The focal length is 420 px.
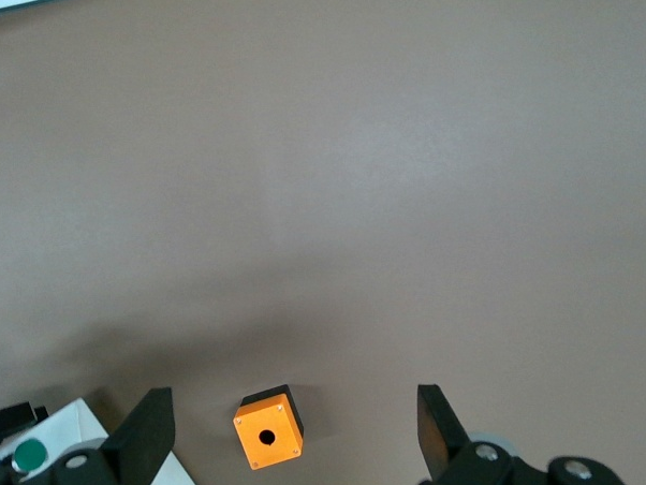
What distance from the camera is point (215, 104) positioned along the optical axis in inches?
22.57

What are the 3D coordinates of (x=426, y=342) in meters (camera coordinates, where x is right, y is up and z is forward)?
(0.149, -0.144, 0.595)

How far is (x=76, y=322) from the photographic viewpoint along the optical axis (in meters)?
0.614

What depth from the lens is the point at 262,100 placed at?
57.0 cm

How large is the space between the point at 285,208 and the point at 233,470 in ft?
1.332

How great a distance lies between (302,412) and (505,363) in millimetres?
305

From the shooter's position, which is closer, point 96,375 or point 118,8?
point 118,8

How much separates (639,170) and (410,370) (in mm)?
417

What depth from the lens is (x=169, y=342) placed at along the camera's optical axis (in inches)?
24.09

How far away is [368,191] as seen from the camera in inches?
22.71

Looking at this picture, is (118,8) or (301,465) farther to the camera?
(301,465)

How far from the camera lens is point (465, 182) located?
1.870 feet

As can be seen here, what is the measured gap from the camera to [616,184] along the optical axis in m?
0.561

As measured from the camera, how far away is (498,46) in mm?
549

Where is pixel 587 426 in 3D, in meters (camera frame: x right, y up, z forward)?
(0.385, -0.268, 0.598)

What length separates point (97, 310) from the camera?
61.1 cm

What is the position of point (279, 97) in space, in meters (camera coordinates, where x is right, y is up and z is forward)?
(-0.060, 0.200, 0.569)

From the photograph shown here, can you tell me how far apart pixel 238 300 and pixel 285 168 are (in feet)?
0.659

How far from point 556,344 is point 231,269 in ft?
1.564

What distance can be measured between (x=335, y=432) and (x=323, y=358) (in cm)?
11.6
